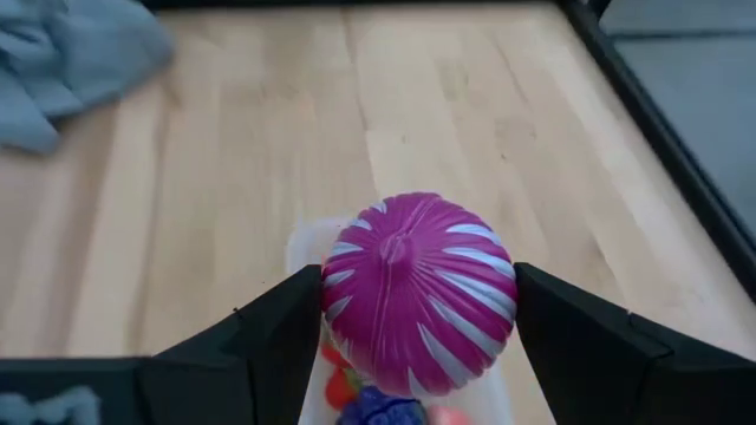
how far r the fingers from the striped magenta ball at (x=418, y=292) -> Around 0.021 meters to the striped magenta ball at (x=418, y=292).
